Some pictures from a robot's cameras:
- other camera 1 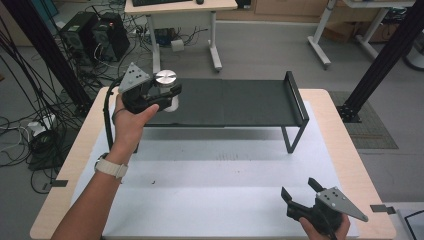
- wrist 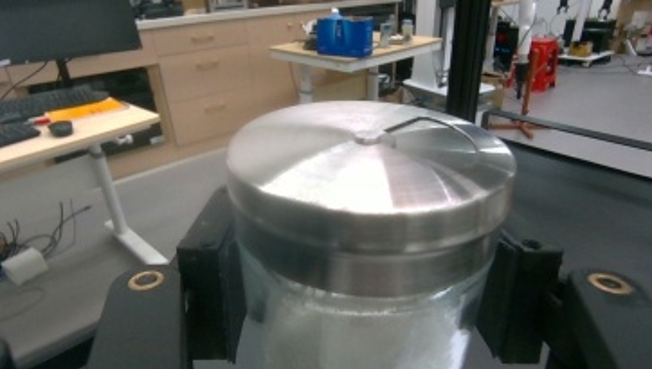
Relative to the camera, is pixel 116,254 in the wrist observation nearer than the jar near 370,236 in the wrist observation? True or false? false
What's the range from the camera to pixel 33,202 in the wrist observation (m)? 1.39 metres
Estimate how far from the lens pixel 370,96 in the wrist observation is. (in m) 2.54 metres
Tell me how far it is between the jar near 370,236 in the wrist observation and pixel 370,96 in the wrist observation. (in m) 2.56 metres
